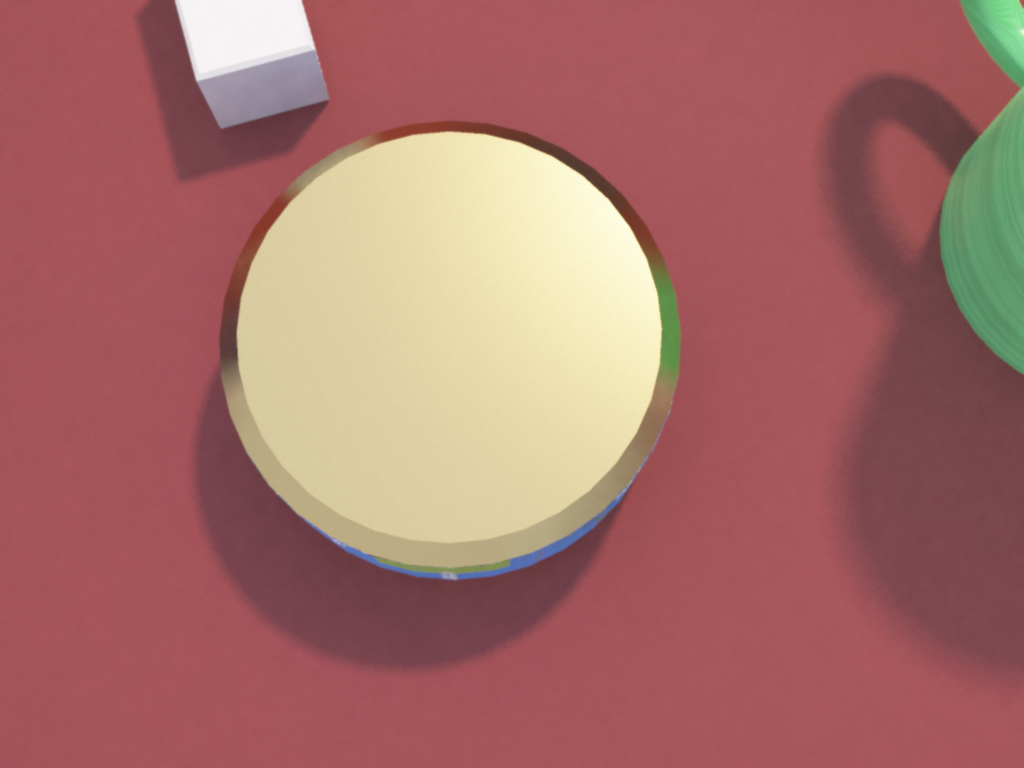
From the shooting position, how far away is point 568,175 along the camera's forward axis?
0.254m

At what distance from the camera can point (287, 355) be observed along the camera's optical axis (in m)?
0.246

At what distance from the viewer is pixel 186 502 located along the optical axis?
10.84 inches

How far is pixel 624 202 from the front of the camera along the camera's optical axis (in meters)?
0.256

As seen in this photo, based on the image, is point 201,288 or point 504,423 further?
point 201,288

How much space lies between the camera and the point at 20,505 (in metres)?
0.275

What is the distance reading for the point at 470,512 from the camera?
0.240 meters

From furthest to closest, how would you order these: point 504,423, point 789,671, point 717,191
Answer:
point 717,191 → point 789,671 → point 504,423

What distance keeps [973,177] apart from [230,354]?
0.149 m

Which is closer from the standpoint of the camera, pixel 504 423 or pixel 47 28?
pixel 504 423

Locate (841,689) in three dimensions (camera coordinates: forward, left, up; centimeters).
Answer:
(26.8, -6.5, -6.0)

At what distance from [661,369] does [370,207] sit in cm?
6.1

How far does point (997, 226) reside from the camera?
0.257 meters

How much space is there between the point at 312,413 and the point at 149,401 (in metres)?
0.053

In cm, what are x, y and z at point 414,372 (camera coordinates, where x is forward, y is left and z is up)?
(24.6, 1.8, 0.2)

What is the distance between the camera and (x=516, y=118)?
0.964 ft

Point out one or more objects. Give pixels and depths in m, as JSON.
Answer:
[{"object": "can", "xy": [450, 348], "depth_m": 0.247}]

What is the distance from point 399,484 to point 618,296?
2.06 inches
